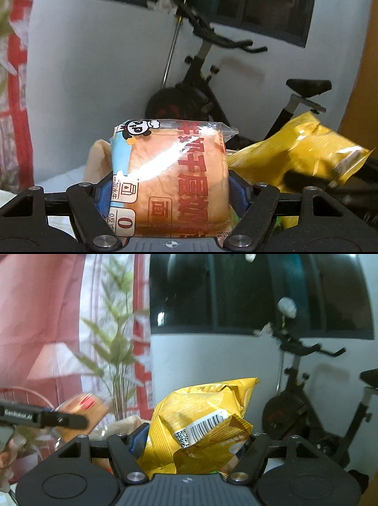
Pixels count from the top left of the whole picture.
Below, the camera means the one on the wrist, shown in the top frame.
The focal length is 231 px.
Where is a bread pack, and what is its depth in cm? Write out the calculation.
Pixel: (169, 179)
Endpoints: (114, 176), (228, 181)
Apparent size = sqrt((228 - 114)**2 + (181 - 176)**2) = 114 px
Actual size ~ 6.8 cm
Depth = focal length * actual size / apparent size = 231 * 6.8 / 114 = 13.8 cm
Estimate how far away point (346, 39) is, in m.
0.968
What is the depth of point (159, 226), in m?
0.118
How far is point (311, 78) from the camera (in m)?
1.142
